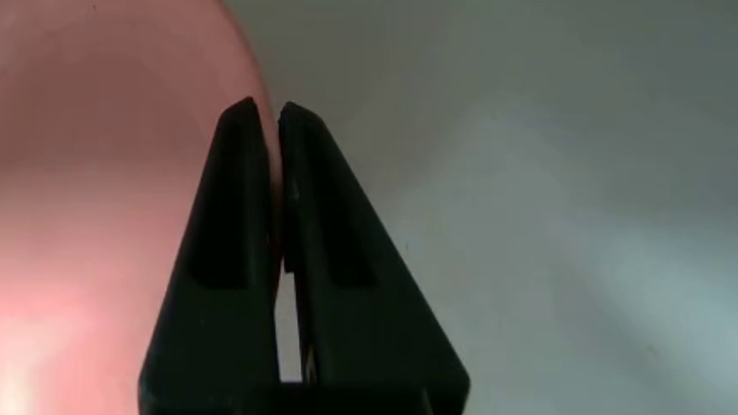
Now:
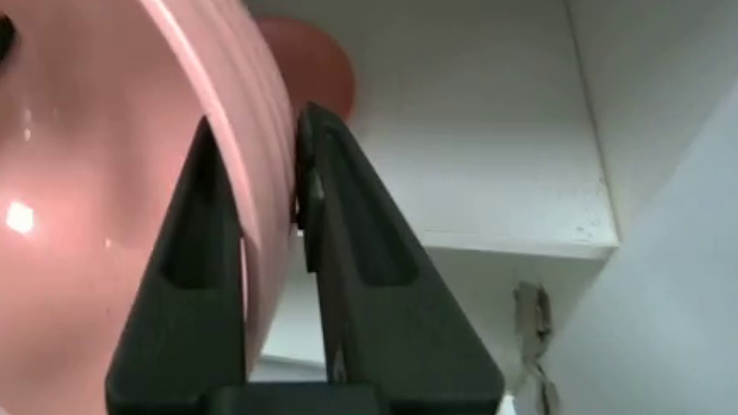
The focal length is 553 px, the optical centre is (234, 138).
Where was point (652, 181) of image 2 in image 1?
out of view
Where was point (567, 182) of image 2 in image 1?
out of view
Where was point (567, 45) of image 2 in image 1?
out of view
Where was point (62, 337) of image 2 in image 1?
out of view
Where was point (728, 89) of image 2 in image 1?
out of view
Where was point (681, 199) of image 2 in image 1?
out of view
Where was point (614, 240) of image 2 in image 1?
out of view
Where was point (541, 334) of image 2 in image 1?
out of view
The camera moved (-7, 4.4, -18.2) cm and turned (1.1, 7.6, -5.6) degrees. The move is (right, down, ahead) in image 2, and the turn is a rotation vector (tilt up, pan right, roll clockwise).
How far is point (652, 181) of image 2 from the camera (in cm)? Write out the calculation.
Match in image 1: out of view, so can't triangulate
Depth by eye ≈ 25.3 cm
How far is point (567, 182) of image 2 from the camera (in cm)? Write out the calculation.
Match in image 1: out of view, so can't triangulate
Depth by eye ≈ 29.8 cm
